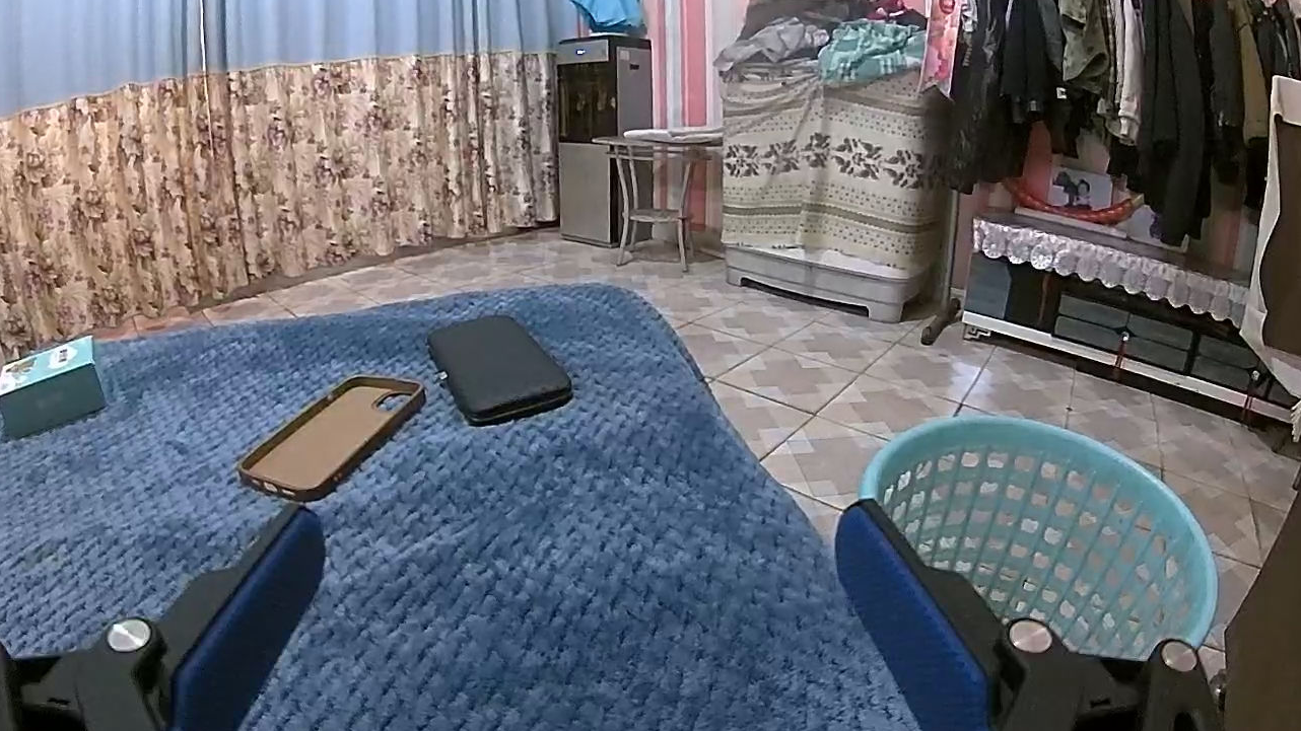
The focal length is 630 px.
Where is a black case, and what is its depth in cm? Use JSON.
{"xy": [498, 372], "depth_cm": 46.9}
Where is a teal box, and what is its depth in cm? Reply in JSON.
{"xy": [53, 385], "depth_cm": 39.3}
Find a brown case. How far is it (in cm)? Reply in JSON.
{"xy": [312, 454], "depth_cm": 38.2}
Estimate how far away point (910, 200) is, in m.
1.790
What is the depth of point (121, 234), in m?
1.910
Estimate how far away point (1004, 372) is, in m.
1.535
